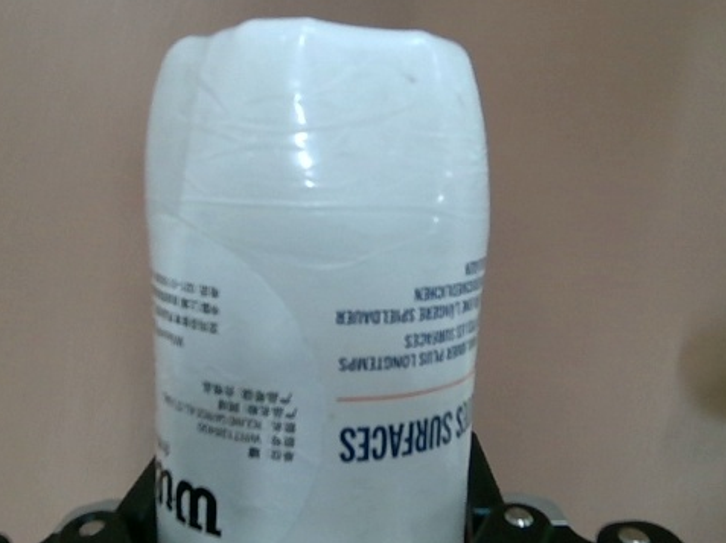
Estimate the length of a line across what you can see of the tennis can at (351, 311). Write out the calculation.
True size ≈ 7.5 cm
Endpoints: (156, 311), (478, 311)
Apparent size = 478 - 156 = 322 px
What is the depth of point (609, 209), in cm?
33.6
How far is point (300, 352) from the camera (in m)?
0.125
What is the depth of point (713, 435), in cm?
40.2
